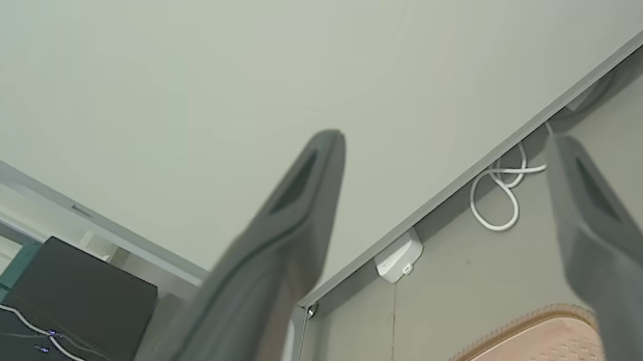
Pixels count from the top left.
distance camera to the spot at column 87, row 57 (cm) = 76.6
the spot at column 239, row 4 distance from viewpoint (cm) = 68.8
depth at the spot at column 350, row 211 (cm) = 90.0
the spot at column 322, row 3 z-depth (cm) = 67.3
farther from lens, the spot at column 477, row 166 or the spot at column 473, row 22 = spot at column 477, row 166
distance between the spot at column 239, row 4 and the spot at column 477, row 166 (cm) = 43.9
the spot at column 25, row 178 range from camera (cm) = 91.7
